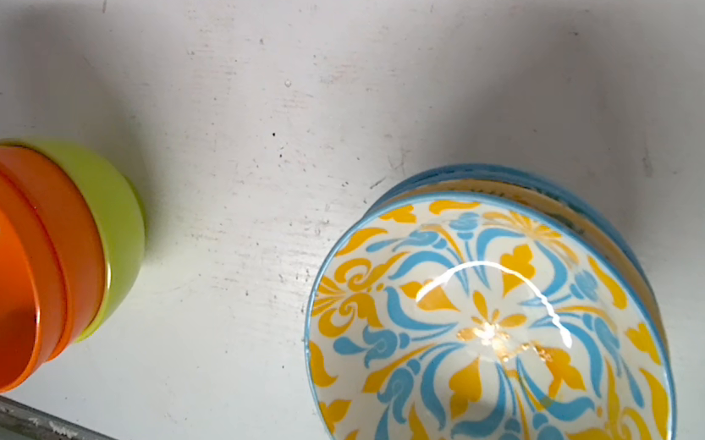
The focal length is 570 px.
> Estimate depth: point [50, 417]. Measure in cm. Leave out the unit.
45.1
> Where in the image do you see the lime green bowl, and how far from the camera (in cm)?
[113, 226], 30.0 cm
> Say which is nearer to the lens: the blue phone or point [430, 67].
Not in the image.
